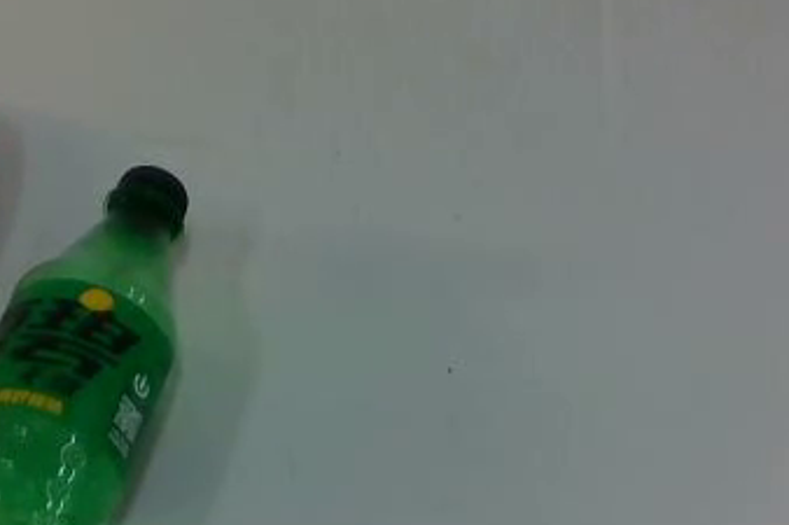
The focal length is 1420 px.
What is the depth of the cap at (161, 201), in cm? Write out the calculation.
Physical size ≈ 2.7 cm
Endpoints: (119, 182), (185, 212)
Size in pixels = √((185 − 119)² + (212 − 182)²) = 72 px
Distance = focal length × physical size / size in pixels = 1420 × 2.7 / 72 = 53.3 cm
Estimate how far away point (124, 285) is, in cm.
48.6
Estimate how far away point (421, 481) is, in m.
0.49
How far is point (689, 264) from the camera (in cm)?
56.1
